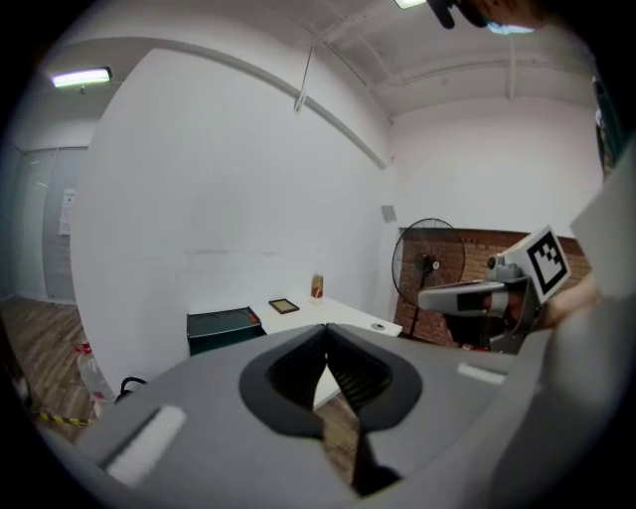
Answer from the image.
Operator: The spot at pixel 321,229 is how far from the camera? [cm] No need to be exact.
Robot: 101 centimeters.
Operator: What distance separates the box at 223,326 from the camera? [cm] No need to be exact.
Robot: 40 centimeters.
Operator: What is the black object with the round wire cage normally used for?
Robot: It is a fan, which is normally used to circulate air and cool a room.
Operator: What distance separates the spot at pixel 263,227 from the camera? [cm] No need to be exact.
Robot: 74 centimeters.
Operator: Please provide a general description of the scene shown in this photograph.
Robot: The photograph is a wide-angle view of an indoor room with white walls, a partly brick wall and a wood-look floor. Gripper jaws fill the foreground, and a white table holding a few items stands beyond them. A second hand-held device bearing a black-and-white square marker is visible on the right, near a large fan.
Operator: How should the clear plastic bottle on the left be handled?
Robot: It should be grasped gently around its body so that the plastic is not crushed.
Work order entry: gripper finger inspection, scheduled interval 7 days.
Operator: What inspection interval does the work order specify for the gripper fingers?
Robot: 7 days
